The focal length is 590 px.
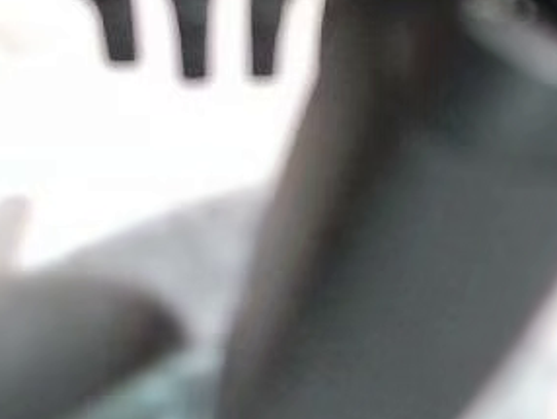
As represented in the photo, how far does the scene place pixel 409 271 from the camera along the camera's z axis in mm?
65

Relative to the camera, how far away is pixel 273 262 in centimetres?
7.9

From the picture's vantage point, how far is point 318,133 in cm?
6.8

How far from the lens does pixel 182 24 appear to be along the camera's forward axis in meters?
0.153

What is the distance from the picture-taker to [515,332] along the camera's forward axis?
6.8 centimetres

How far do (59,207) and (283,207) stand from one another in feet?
1.568

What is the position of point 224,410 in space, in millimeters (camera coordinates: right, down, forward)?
(-9, 32, 101)

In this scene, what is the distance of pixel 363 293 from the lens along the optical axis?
69mm

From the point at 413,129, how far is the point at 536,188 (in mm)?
12

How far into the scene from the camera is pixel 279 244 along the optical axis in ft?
0.252

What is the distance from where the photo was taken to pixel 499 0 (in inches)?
1.97

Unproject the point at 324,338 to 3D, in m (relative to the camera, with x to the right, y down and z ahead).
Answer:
(0.005, 0.016, 0.076)

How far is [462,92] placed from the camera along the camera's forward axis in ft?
0.168

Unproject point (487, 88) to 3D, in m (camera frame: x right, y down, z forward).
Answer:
(0.018, -0.010, 0.050)

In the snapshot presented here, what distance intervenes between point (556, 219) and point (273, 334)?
40 mm
